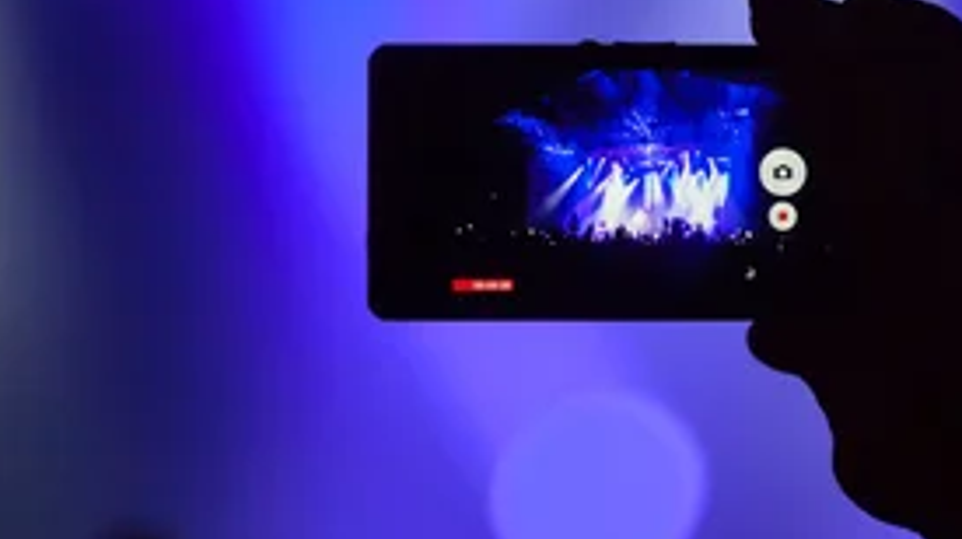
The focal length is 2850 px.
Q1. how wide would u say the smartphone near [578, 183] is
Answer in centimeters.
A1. 7.3 cm

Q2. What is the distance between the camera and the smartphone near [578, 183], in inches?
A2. 29.5 in

